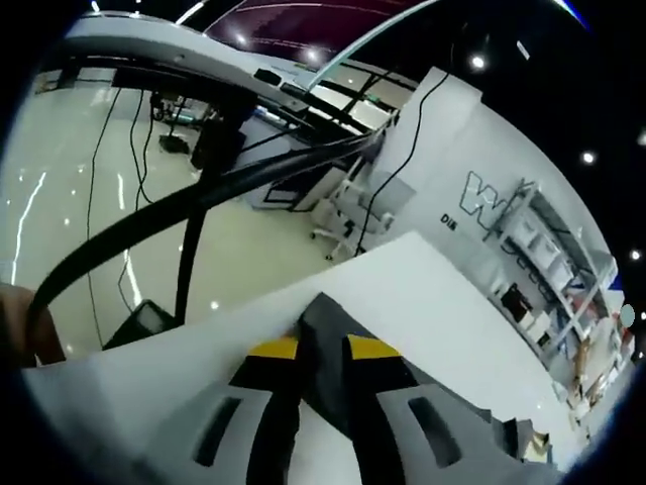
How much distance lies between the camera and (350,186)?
2111 mm

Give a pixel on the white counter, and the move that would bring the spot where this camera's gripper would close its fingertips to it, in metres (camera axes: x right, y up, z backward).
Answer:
(444,314), offset (0.209, -0.078, -0.199)

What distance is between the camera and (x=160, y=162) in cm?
164.6

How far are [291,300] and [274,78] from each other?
15.9cm

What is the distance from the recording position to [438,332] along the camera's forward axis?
258mm

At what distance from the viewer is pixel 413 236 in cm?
75.9

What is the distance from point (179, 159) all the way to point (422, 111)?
9.401 feet

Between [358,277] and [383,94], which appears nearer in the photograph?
[358,277]

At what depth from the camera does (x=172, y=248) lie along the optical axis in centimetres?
101.6

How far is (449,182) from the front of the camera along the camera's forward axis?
215.1 centimetres

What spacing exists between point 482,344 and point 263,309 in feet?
1.412

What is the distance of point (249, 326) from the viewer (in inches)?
4.97

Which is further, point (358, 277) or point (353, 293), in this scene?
point (358, 277)

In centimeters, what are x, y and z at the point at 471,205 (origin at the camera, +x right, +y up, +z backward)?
(167.1, 42.1, -205.8)

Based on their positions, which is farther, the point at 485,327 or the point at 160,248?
the point at 160,248

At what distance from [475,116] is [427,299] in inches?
109.03

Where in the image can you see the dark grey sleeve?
(333, 379)

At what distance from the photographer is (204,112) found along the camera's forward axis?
2577mm

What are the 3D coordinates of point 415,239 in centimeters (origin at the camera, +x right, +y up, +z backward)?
(32.1, 0.7, -74.2)
